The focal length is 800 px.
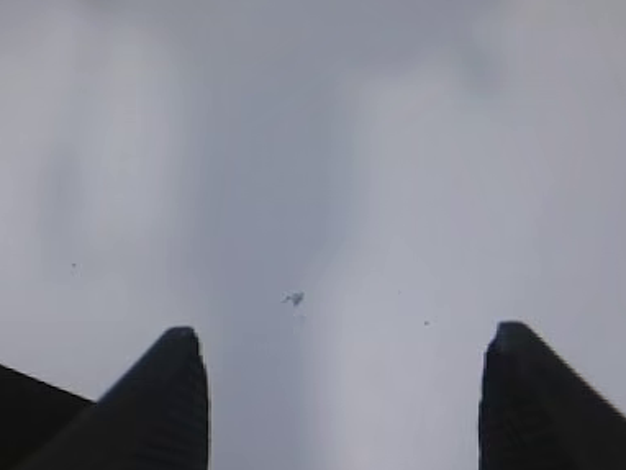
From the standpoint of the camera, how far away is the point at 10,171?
344mm

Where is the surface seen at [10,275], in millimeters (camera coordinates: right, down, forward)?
(-127, 17, 349)

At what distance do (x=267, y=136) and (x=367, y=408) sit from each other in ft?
0.405

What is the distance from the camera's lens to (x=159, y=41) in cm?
33.5

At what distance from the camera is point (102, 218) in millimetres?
345

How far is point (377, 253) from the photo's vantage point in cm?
34.1

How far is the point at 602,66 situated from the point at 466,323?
123 mm

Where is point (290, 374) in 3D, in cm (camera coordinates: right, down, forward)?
(-0.9, 5.9, 34.8)

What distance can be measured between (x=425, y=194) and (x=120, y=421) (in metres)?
0.259

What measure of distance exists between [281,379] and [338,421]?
31 mm

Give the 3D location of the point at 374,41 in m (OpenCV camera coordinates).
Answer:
(0.026, -0.081, 0.332)

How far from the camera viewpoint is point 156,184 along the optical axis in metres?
0.342

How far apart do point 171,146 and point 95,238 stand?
0.165 feet

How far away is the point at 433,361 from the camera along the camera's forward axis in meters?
0.345

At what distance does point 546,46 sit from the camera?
32.9 cm

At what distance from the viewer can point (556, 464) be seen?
0.283 ft

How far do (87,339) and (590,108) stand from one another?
234 mm

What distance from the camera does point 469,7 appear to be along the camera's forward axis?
12.94 inches
